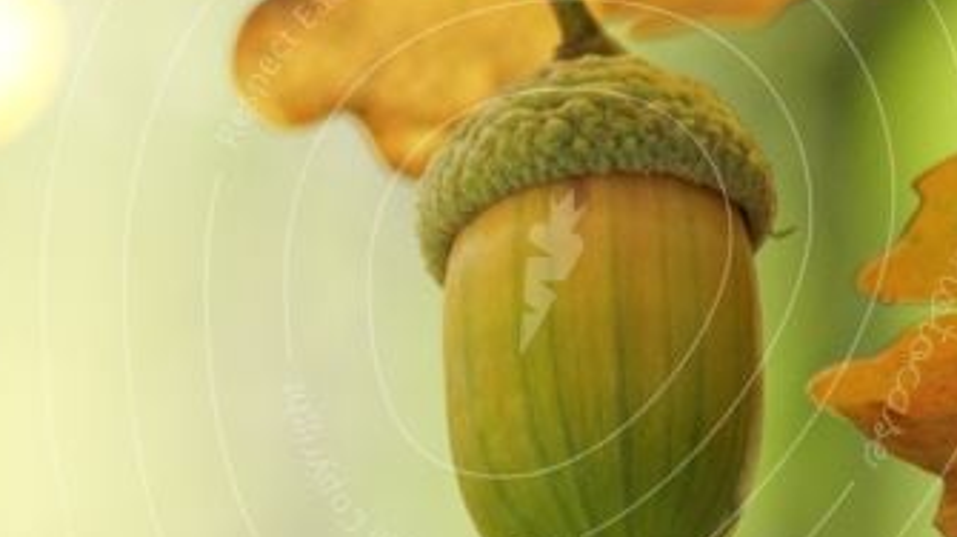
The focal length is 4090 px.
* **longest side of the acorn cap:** 17 mm
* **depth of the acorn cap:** 213 mm
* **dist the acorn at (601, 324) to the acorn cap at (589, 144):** 10 mm
